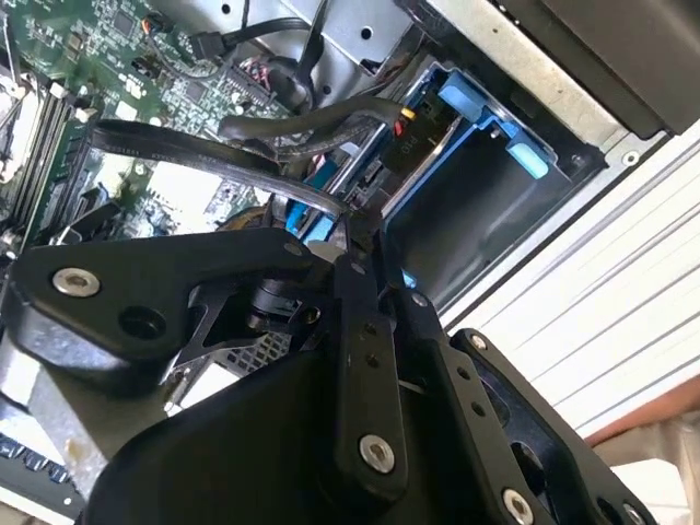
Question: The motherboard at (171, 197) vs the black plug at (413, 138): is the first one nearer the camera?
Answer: Nope.

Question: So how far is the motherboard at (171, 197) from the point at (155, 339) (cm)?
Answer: Roughly 29.0 cm.

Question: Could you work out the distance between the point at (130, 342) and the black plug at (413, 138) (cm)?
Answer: Roughly 11.9 cm.

